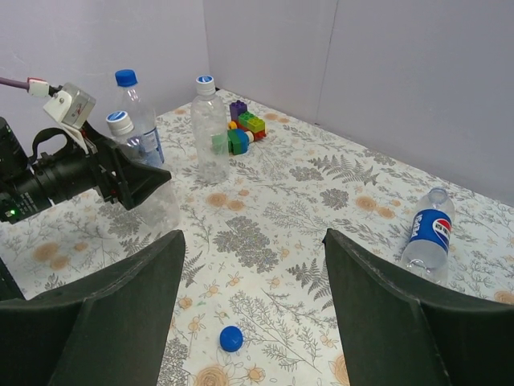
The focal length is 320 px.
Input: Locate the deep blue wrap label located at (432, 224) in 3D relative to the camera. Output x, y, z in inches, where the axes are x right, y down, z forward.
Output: (10.7, 1.7, 19.1)
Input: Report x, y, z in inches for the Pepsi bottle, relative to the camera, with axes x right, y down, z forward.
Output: (9.6, 3.2, 17.8)
